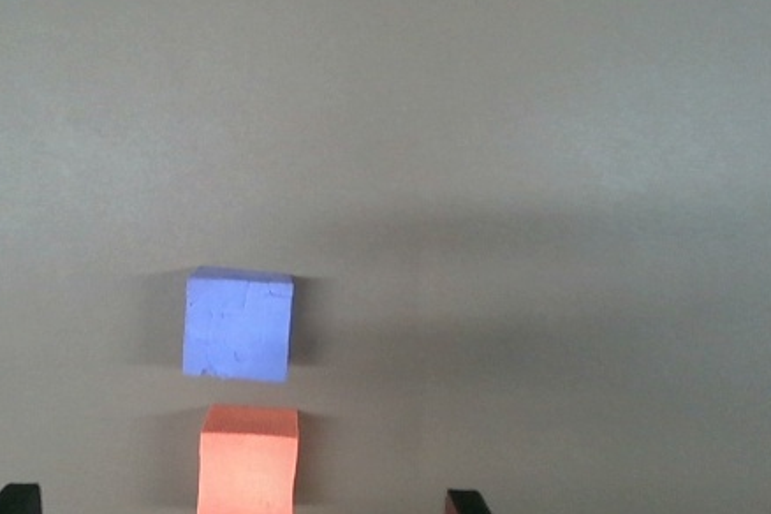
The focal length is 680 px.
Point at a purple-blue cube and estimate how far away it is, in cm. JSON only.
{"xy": [236, 315], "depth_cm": 40.0}
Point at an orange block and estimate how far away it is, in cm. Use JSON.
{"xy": [249, 442], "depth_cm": 41.2}
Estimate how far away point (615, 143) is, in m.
0.45
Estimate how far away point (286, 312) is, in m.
0.40
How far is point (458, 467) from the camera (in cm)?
47.0
